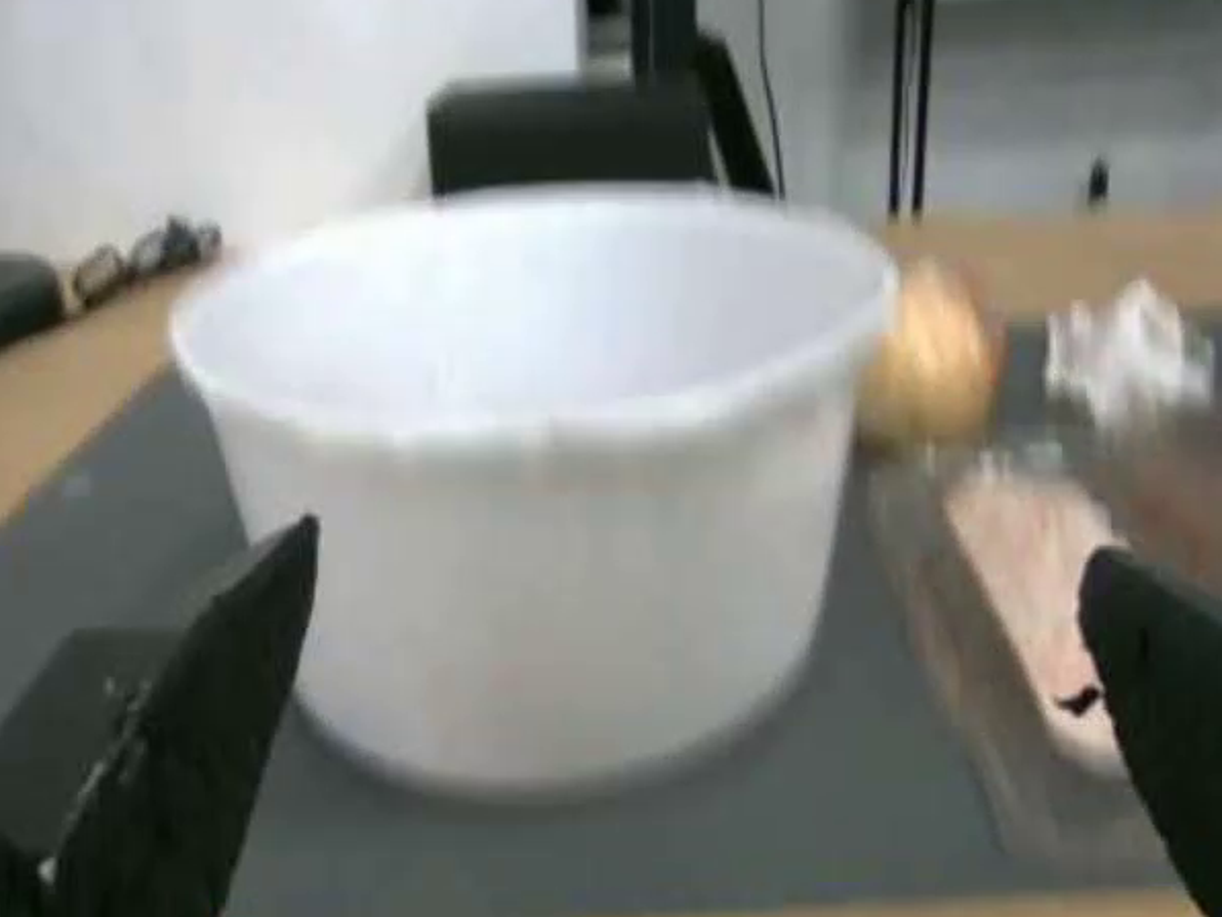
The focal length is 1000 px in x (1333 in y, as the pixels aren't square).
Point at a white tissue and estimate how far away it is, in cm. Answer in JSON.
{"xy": [1122, 360], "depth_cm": 46.6}
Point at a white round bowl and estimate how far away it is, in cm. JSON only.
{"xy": [560, 540], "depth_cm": 23.9}
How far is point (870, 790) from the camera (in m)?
0.281
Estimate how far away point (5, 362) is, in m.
0.624
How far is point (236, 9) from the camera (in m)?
0.776
